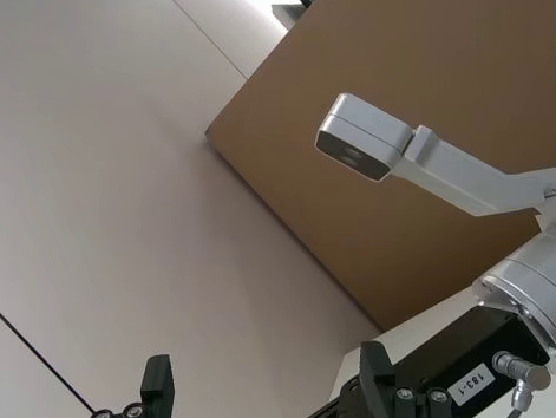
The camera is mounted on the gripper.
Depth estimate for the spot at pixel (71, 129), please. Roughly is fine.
71 centimeters

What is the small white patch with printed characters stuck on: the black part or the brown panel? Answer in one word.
Black

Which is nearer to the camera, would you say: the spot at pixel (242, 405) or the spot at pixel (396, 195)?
the spot at pixel (242, 405)

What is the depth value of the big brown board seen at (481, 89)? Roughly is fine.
75 centimeters

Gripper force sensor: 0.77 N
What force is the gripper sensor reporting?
0.77 N

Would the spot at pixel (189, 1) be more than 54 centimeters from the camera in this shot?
yes

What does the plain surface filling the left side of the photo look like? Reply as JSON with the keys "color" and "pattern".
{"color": "pale grey", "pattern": "plain"}

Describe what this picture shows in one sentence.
A silver robot arm part with a camera-like head is seen in front of a big brown panel and a pale plain surface, with black gripper fingers at the bottom edge.

